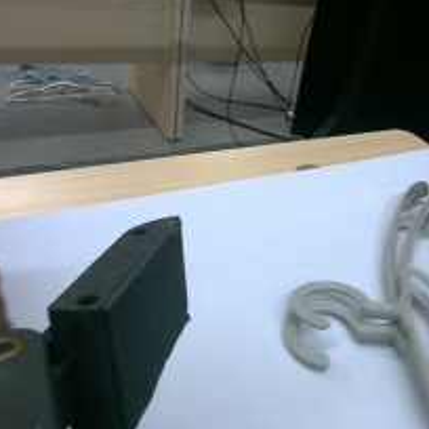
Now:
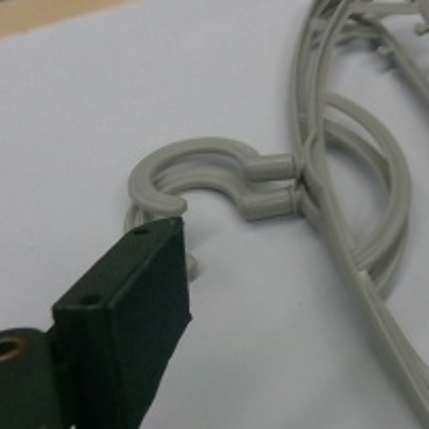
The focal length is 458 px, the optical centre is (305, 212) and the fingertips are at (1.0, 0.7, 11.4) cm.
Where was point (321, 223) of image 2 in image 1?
[407, 351]
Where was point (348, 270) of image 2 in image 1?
[423, 384]
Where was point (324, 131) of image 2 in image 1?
[410, 291]
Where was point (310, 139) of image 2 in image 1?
[403, 295]
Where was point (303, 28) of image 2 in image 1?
[395, 214]
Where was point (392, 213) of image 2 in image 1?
out of view
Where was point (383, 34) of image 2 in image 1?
out of view
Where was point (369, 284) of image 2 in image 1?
out of view
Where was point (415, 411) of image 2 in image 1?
out of view
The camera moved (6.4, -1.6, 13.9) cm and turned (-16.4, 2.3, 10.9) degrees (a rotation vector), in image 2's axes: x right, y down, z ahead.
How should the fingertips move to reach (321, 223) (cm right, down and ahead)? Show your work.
Same point in image 1: (407, 351)
Lens distortion: small
Without the rotation = (407, 351) rotated by (16.4, -2.3, -10.9) degrees = (396, 197)
Parallax in x = 396 - 321 = 75 px
Pixels from centre = 396 - 305 = 91 px
Depth = (focal length * move right - pixels from centre * move ahead) / parallax = (458 * 6.4 - 91 * 13.9) / 75 = (2931.2 - 1264.9) / 75 = 1666.3 / 75 = 22.2 cm
Right of the camera = (x - centre x) * depth / focal length = (321 - 305) * 22.2 / 458 = 0.8 cm
Down from the camera = (y - centre y) * depth / focal length = (223 - 212) * 22.2 / 458 = 0.5 cm
From the fingertips = (right, down, depth) - fingertips = (0.8, 0.5, 22.2) - (1.0, 0.7, 11.4) = (-0.2, -0.2, 10.8) cm
Between the fingers? no
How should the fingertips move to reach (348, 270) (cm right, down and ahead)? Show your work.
Same point in image 1: (423, 384)
Lens distortion: small
Without the rotation = (423, 384) rotated by (16.4, -2.3, -10.9) degrees = (414, 224)
Parallax in x = 414 - 348 = 66 px
Pixels from centre = 414 - 305 = 109 px
Depth = (focal length * move right - pixels from centre * move ahead) / parallax = (458 * 6.4 - 109 * 13.9) / 66 = (2931.2 - 1515.1) / 66 = 1416.1 / 66 = 21.5 cm
Right of the camera = (x - centre x) * depth / focal length = (348 - 305) * 21.5 / 458 = 2.0 cm
Down from the camera = (y - centre y) * depth / focal length = (270 - 212) * 21.5 / 458 = 2.7 cm
From the fingertips = (right, down, depth) - fingertips = (2.0, 2.7, 21.5) - (1.0, 0.7, 11.4) = (1.0, 2.0, 10.1) cm
Between the fingers? no
